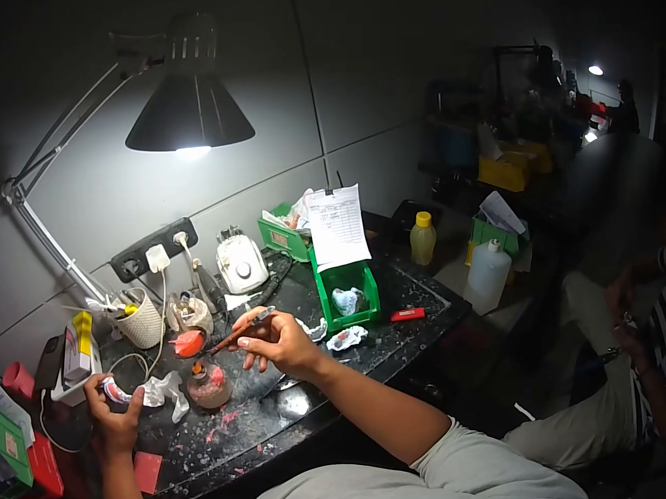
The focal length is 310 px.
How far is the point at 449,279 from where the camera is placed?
0.862 metres

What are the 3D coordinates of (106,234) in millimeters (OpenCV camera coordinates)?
(-487, -38, 545)

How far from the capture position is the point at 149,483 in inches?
13.06

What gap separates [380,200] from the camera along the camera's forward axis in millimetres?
983

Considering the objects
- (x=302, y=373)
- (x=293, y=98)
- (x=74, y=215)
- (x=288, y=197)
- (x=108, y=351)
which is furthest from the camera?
(x=288, y=197)

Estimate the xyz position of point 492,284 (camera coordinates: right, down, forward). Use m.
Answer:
(0.391, 0.081, 0.686)

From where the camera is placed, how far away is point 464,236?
3.328ft

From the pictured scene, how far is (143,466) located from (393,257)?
0.687 metres

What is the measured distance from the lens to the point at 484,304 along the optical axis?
0.726m

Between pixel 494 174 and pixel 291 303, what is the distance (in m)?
0.734

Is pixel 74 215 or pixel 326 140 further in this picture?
pixel 326 140

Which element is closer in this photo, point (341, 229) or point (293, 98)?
point (341, 229)

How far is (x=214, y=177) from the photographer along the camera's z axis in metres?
0.673

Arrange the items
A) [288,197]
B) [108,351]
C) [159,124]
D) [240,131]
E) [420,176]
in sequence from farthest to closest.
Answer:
[420,176]
[288,197]
[108,351]
[240,131]
[159,124]

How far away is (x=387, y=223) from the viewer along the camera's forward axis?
100.2cm

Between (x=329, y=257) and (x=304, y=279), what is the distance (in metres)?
0.170

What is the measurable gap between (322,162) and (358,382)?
62.7cm

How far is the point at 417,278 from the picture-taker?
0.665 m

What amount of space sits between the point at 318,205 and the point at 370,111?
48.0cm

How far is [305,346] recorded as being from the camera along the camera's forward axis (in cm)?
41.7

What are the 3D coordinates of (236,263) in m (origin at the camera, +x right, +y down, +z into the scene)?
(-0.213, 0.030, 0.669)

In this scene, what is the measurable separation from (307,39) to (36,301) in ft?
3.051

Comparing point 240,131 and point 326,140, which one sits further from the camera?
point 326,140
